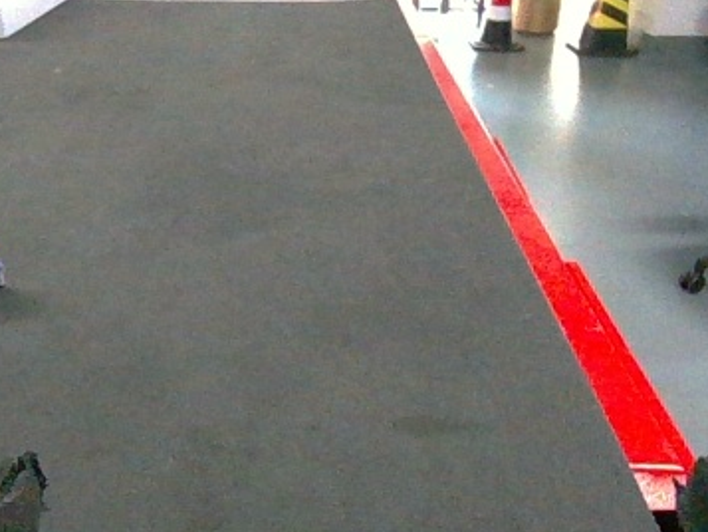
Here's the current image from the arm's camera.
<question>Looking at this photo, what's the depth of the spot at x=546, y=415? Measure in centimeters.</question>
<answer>46</answer>
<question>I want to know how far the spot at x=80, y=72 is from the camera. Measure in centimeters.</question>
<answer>102</answer>
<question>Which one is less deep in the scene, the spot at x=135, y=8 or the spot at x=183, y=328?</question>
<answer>spot at x=183, y=328</answer>
